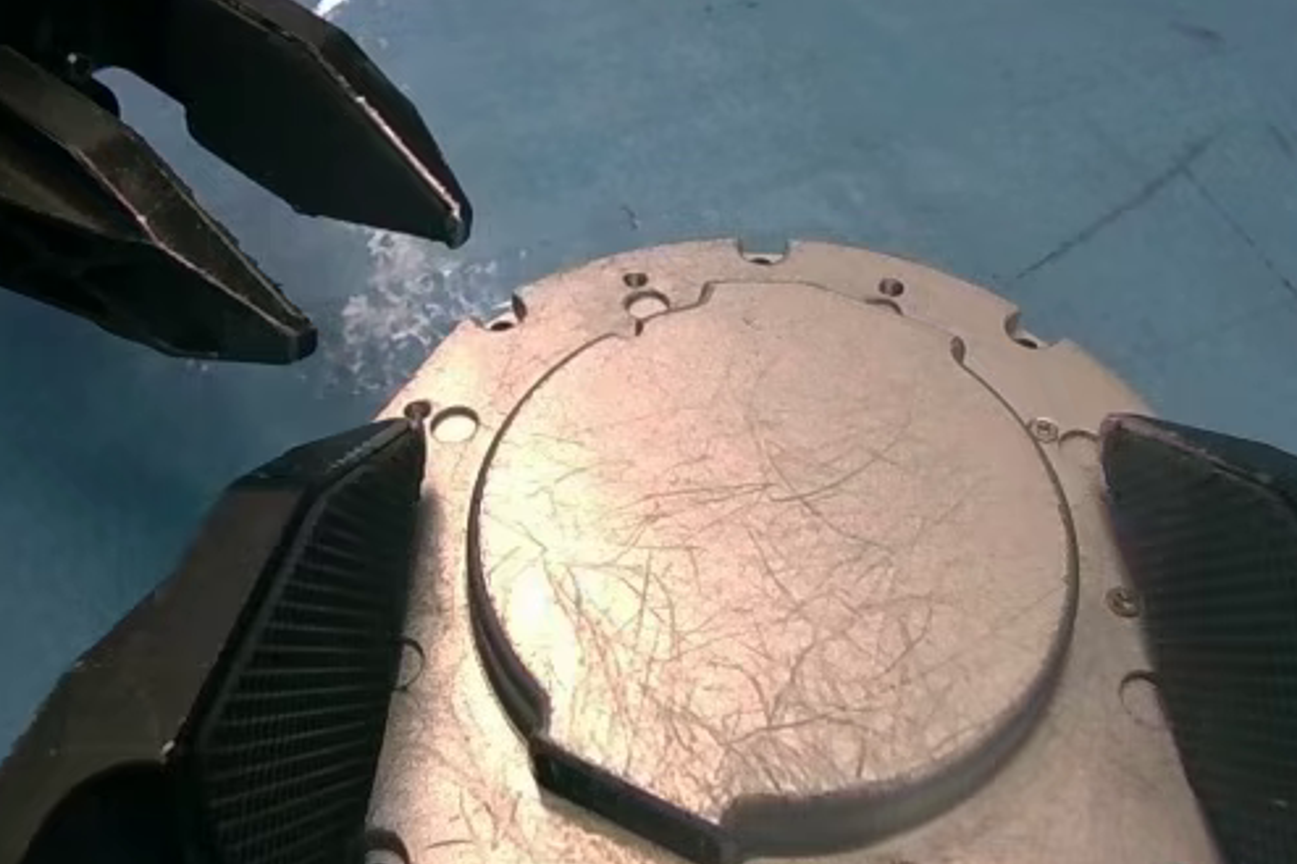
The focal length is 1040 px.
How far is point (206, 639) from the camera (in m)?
0.064
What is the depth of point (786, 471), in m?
0.096
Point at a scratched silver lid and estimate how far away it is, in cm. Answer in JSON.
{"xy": [778, 670], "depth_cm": 8.2}
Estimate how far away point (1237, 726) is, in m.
0.076
